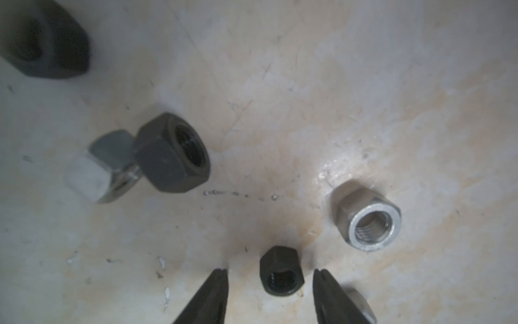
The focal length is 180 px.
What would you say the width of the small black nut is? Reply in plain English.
Roughly 0.8 inches.
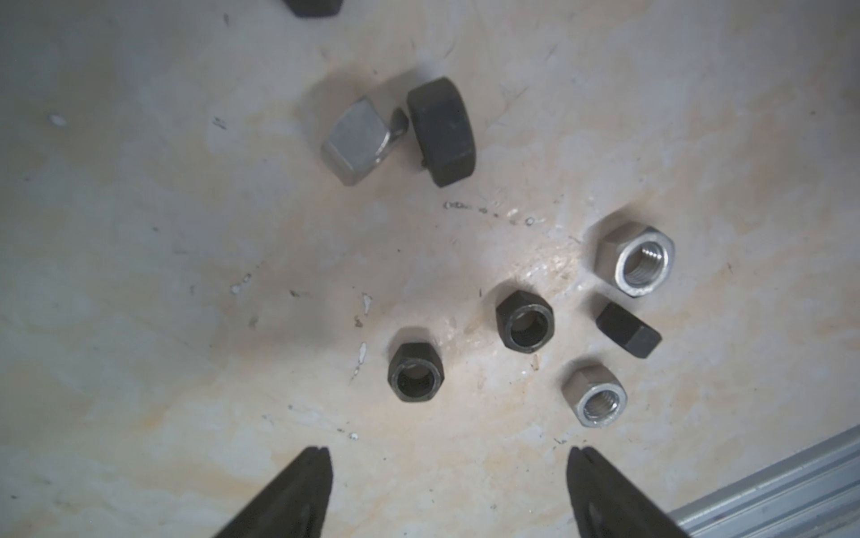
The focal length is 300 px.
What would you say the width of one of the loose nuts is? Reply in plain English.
Roughly 0.5 inches.
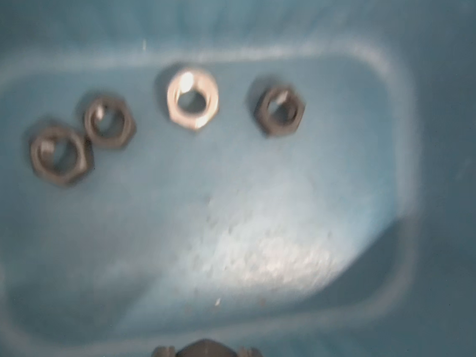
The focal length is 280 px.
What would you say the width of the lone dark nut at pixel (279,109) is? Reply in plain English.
Roughly 0.9 inches.
